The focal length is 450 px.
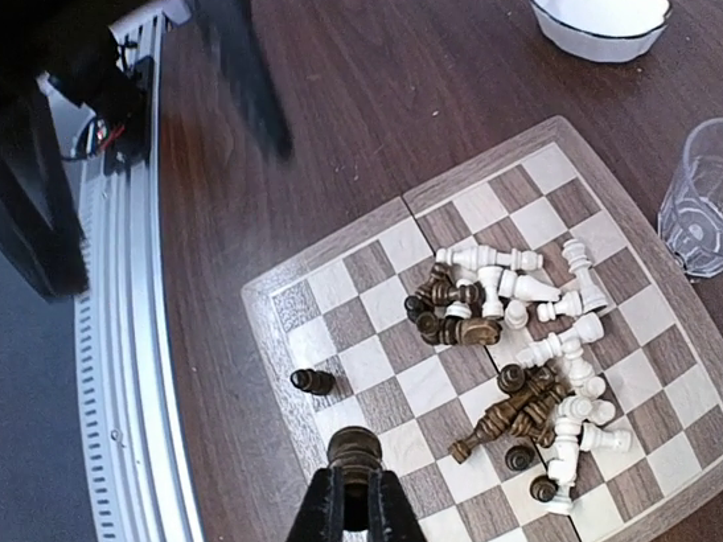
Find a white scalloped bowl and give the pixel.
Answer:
[599, 37]

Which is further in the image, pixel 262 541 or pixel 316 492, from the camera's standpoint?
pixel 262 541

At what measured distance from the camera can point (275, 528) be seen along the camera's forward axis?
29.1 cm

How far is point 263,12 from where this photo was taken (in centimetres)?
50.0

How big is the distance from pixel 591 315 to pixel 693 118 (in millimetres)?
222

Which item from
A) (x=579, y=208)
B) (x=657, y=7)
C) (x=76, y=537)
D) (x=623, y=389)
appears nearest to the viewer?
(x=623, y=389)

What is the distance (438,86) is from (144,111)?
0.354 meters

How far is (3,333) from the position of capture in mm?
448

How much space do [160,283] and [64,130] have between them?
377 millimetres

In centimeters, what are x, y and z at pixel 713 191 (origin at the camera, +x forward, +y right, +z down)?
(25.3, 25.6, -5.4)

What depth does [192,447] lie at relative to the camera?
1.085ft

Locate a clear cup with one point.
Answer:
[711,202]

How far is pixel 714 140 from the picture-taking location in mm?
218

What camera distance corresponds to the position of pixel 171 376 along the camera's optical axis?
0.359 meters

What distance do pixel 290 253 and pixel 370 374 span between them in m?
0.130

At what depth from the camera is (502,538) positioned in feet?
0.749

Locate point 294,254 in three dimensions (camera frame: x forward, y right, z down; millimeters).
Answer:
(363, -55, -13)

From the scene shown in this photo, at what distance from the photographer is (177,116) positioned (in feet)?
1.550

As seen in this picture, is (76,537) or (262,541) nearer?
(262,541)
